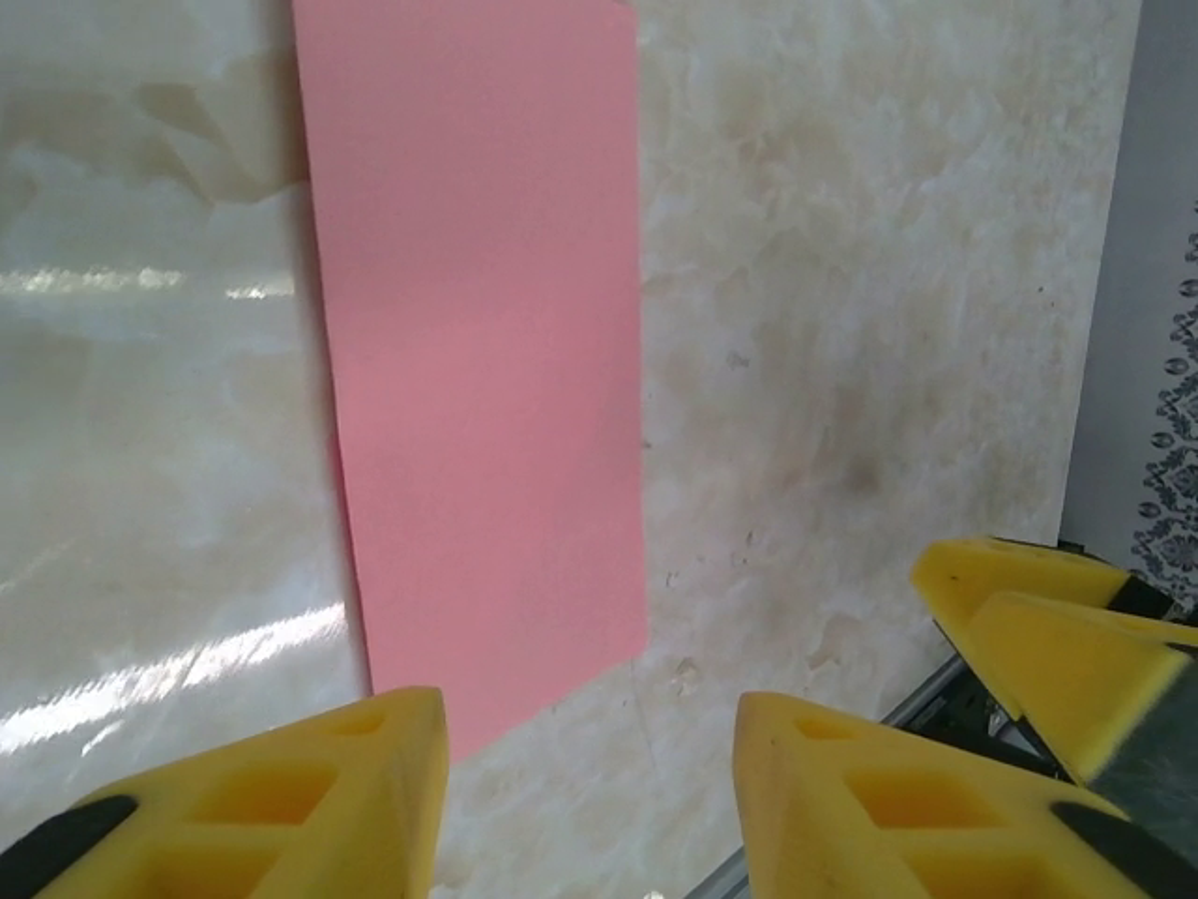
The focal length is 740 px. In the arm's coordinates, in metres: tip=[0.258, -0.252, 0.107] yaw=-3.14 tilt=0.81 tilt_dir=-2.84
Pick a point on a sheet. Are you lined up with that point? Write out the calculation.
Sheet: pixel (478, 358)
Where the gripper would land if lowered vertically: (285, 541)
Offset right in the picture ≈ 0.050 m
Offset up in the picture ≈ 0.036 m
Picture right, in the arm's axes = (cos(yaw), sin(yaw)) = (cos(-3.14), sin(-3.14)) = (-1.000, -0.002)
Picture up, in the arm's axes = (-sin(yaw), cos(yaw)) = (0.002, -1.000)
Move = offset right × picture right + offset up × picture up = 0.050 × (-1.000, -0.002) + 0.036 × (0.002, -1.000) = (-0.050, -0.036) m
Goal = tip + move = (0.258, -0.252) + (-0.050, -0.036) = (0.208, -0.288) m
Length of the move = √((-0.050)² + (-0.036)²) = 0.062 m
Lined up (within 0.02 m)? 0.062 ≥ 0.02, so no
